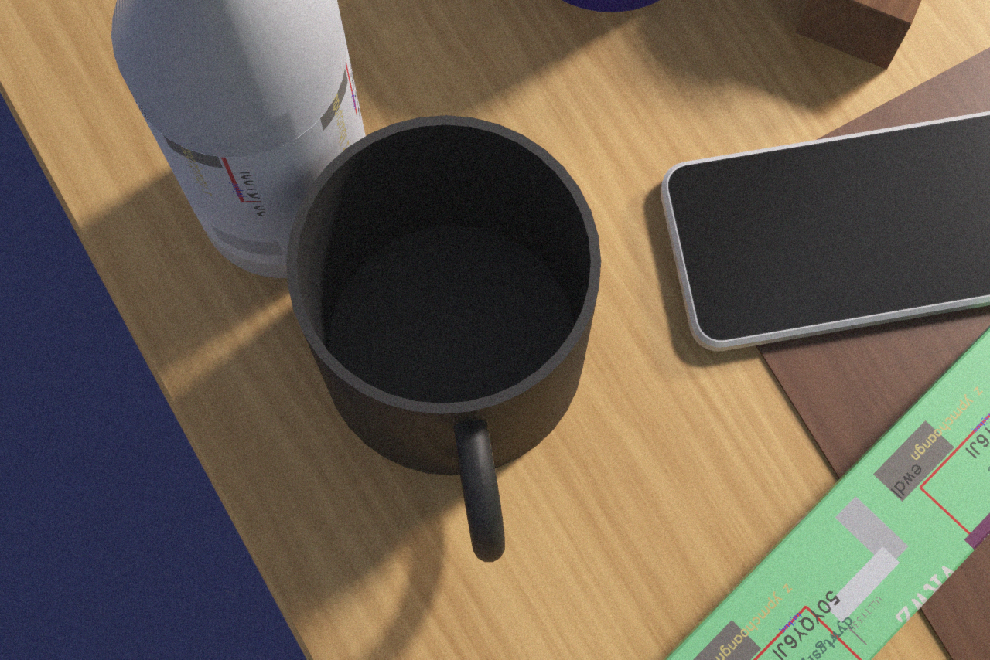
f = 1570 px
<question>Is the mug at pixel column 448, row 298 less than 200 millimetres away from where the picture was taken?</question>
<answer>no</answer>
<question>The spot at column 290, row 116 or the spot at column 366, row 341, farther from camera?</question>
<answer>the spot at column 366, row 341</answer>
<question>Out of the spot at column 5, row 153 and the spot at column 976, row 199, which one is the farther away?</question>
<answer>the spot at column 5, row 153</answer>
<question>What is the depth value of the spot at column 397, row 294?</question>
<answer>541 millimetres</answer>
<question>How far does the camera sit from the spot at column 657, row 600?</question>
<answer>516 millimetres</answer>
